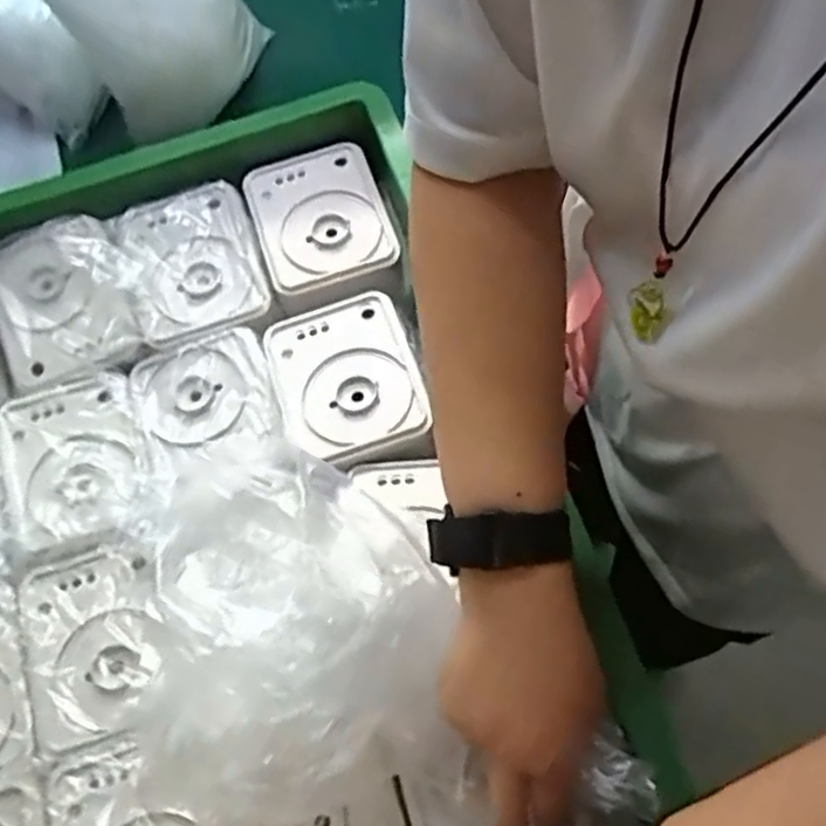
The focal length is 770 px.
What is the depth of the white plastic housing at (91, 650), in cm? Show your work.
Edges: (91, 550), (90, 743)
Actual span: about 12.0 cm
Apparent span = sqrt((91 - 90)^2 + (743 - 550)^2) = 193 px
Distance = focal length * actual span / apparent span = 770 * 12.0 / 193 = 47.9 cm
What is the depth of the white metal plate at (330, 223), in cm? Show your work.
Edges: (322, 147), (365, 282)
Actual span: about 10.5 cm
Apparent span = sqrt((365 - 322)^2 + (282 - 147)^2) = 142 px
Distance = focal length * actual span / apparent span = 770 * 10.5 / 142 = 56.9 cm
